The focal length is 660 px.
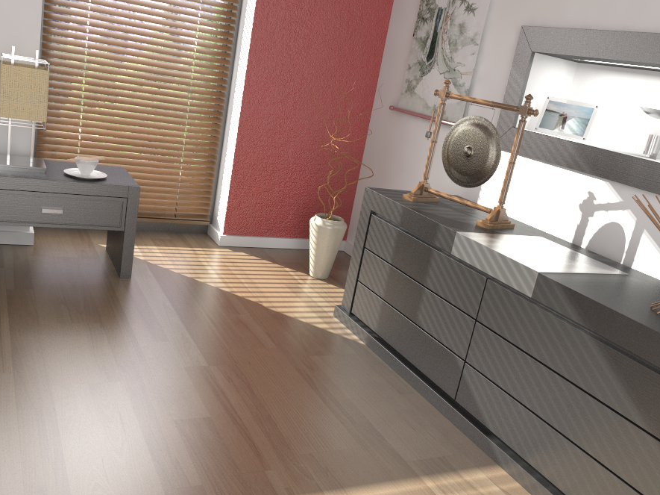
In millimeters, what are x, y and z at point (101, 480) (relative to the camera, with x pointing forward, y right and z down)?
(1628, -567, 578)

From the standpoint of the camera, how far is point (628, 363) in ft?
5.50

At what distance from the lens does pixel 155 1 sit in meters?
3.32

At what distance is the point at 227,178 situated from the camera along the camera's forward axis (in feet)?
12.1

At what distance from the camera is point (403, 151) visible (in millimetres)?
3578

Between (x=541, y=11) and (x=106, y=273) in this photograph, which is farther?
(x=106, y=273)

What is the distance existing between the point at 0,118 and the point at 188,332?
1.35 m

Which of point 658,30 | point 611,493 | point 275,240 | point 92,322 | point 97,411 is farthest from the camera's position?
point 275,240

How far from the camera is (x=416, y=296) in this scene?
248cm

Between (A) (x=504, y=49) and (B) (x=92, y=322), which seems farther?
(A) (x=504, y=49)

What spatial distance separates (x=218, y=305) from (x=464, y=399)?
1.16 m

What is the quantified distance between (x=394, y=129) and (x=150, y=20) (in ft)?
4.57

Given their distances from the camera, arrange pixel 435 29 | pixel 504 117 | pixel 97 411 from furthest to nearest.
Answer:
pixel 435 29 > pixel 504 117 > pixel 97 411

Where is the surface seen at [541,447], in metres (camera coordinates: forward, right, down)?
(1.92, 0.61, 0.58)

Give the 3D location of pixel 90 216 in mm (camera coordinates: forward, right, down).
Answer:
(2823, -1025, -134)

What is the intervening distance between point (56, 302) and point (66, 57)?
133cm

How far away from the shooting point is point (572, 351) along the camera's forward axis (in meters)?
1.83

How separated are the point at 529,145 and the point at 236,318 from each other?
1410 mm

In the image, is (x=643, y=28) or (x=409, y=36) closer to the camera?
(x=643, y=28)

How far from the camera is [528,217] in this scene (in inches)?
109

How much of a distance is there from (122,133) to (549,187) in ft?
7.09

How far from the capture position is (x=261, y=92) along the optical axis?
354cm

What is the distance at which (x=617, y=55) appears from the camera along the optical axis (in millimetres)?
2389
